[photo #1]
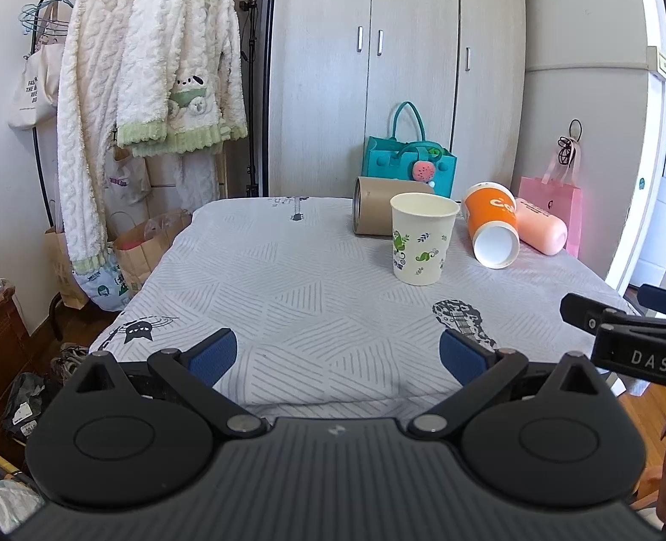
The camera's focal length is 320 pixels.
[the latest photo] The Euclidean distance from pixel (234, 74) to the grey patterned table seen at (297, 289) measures 85.9 cm.
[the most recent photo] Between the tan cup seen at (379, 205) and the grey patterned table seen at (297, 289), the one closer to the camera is the grey patterned table.
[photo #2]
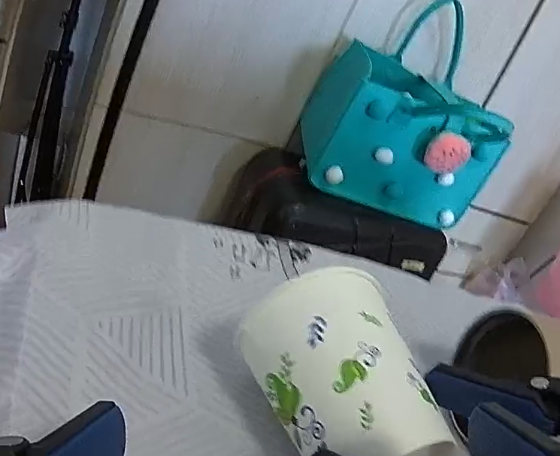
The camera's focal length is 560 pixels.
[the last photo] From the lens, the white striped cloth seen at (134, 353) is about 22.4 cm away.
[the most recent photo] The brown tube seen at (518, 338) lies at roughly 25.7 cm from the camera.
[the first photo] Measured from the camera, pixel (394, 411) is 18.1 cm away.
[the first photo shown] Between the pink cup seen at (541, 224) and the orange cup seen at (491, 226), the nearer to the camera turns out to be the orange cup.
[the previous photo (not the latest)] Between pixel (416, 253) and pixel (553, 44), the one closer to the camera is pixel (416, 253).
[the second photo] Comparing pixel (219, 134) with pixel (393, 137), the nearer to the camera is pixel (393, 137).
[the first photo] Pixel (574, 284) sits 32.8 cm from the camera.
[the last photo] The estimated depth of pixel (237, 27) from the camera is 82.9 cm.
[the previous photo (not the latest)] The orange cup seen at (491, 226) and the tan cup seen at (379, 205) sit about 13.6 cm from each other.
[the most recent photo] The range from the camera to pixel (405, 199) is 86.5 cm.
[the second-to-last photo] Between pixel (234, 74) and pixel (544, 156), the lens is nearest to pixel (234, 74).
